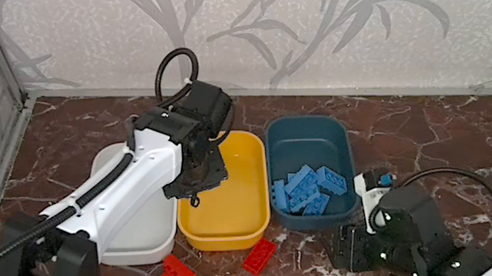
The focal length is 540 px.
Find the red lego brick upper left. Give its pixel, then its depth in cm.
(176, 275), 91.9 cm
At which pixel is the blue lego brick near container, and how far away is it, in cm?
(325, 177), 101.6 cm
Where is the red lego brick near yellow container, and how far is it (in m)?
(265, 249), 0.961 m
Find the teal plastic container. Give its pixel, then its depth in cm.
(294, 142), 113.2 cm
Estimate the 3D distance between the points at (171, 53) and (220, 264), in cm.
38.8
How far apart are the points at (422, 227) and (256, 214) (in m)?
0.43
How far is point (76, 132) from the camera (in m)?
1.17
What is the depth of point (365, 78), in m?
1.26
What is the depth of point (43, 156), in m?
1.12
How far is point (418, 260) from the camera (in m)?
0.66
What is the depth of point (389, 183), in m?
0.77
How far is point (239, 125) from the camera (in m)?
1.18
